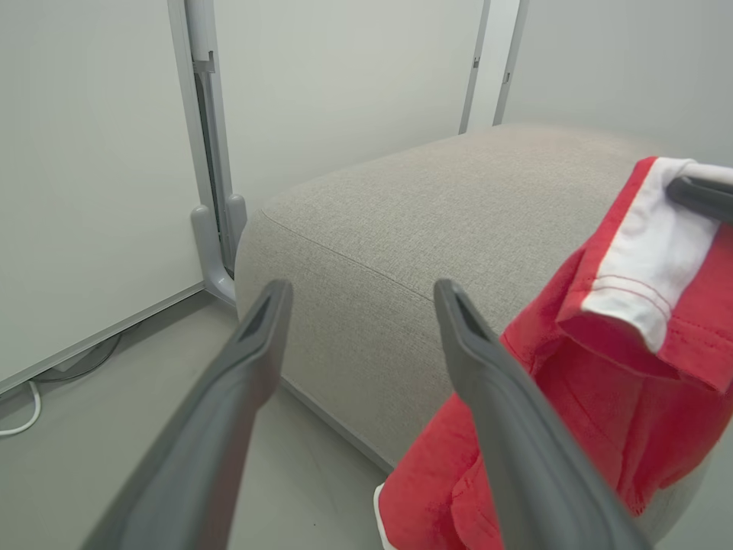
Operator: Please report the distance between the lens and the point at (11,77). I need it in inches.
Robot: The camera is 17 in from the point at (11,77).
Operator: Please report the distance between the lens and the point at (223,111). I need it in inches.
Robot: The camera is 26 in from the point at (223,111).
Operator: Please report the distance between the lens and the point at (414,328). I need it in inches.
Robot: The camera is 13 in from the point at (414,328).
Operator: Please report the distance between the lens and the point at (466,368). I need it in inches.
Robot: The camera is 3 in from the point at (466,368).
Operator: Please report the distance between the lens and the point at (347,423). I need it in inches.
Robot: The camera is 18 in from the point at (347,423).
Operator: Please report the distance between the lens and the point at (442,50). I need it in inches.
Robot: The camera is 44 in from the point at (442,50).
